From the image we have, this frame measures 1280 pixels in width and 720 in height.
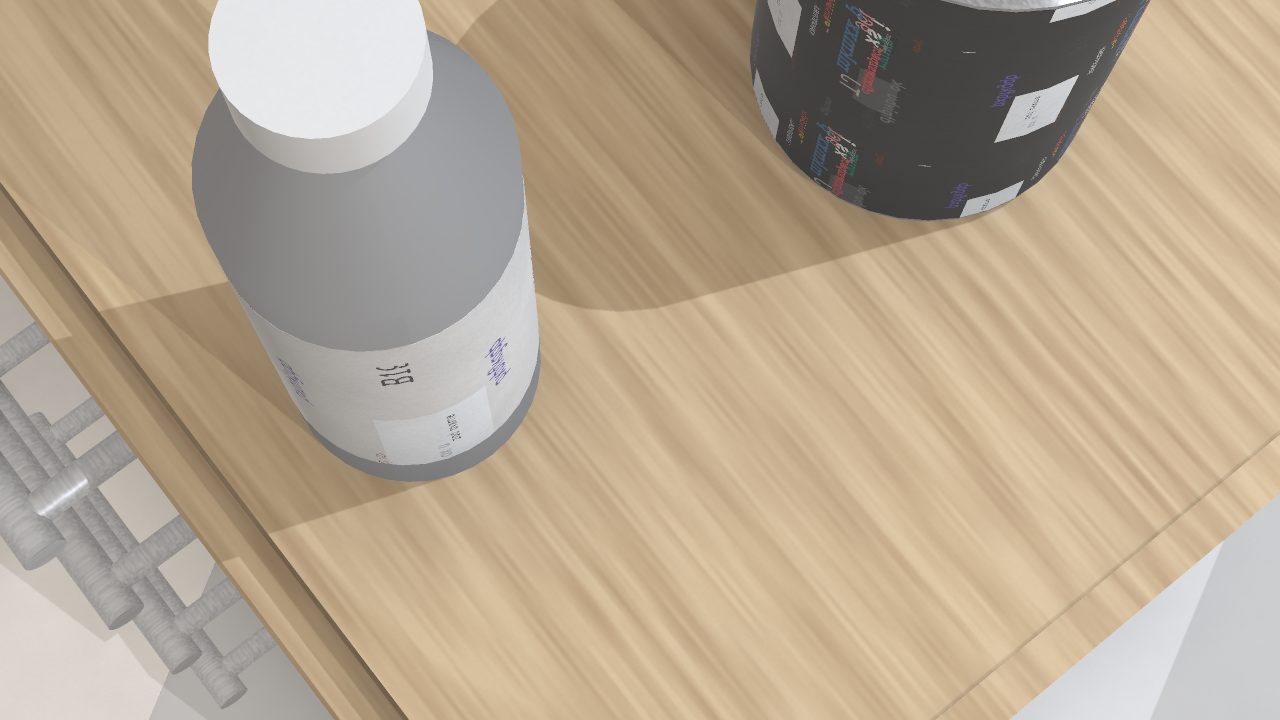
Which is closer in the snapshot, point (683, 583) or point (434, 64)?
point (434, 64)

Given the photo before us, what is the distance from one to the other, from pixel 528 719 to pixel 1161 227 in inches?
6.71

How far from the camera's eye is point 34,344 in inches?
26.13

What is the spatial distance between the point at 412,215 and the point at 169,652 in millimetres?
353

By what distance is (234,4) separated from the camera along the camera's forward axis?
294mm

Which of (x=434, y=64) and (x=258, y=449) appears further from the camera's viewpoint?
(x=258, y=449)

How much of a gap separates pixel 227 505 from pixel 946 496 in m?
0.150

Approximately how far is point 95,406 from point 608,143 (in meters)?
0.346

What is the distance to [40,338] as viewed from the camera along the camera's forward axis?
0.664 m

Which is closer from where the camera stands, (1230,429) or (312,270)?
(312,270)

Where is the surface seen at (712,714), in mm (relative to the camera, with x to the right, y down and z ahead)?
(15, 71, 423)

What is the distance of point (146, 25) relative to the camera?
1.522ft

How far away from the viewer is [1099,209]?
45.5 cm

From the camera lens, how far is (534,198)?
17.86 inches

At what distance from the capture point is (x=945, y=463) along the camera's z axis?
1.439ft

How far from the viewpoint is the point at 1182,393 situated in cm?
44.4

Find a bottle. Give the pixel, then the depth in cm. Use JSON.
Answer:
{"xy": [372, 228], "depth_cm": 31.5}

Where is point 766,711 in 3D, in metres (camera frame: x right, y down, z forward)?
(0.025, 0.070, 0.424)
